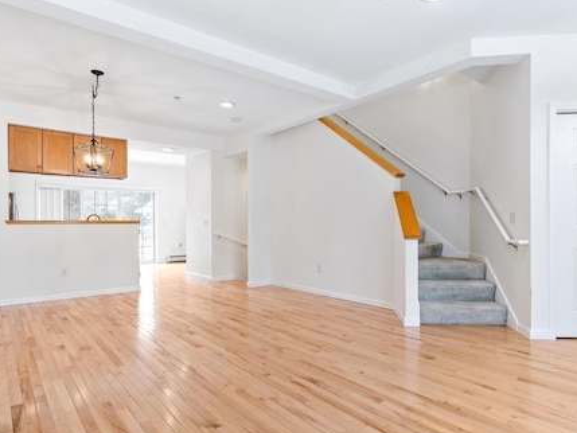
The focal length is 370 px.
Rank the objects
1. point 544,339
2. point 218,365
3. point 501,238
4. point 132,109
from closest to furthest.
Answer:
point 218,365 → point 544,339 → point 501,238 → point 132,109

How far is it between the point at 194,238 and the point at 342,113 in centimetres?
372

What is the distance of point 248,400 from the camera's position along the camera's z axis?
7.10ft

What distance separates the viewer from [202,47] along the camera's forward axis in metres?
3.35

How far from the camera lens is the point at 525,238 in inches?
136

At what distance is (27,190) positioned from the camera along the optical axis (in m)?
7.79

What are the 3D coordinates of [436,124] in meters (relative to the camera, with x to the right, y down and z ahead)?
(2.17, -1.33, 5.44)

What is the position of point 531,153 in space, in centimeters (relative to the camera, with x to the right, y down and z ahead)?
(227, -57, 344)

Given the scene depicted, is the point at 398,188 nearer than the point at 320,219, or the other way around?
the point at 398,188

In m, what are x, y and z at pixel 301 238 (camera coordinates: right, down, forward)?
(0.22, 0.38, 6.01)

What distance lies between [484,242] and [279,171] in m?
3.46

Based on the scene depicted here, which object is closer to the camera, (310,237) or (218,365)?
(218,365)

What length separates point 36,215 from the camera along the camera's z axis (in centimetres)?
789

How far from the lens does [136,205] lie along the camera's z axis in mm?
10606

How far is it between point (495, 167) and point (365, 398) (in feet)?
10.6

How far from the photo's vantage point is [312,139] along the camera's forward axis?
585 centimetres

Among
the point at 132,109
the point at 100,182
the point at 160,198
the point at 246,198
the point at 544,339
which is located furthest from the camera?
the point at 160,198

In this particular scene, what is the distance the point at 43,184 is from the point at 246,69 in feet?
22.0

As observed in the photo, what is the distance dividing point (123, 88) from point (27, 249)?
2.70 metres

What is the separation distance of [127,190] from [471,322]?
9.29 m

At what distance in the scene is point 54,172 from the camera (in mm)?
5676

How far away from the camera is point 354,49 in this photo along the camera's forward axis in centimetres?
366

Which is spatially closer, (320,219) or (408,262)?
(408,262)
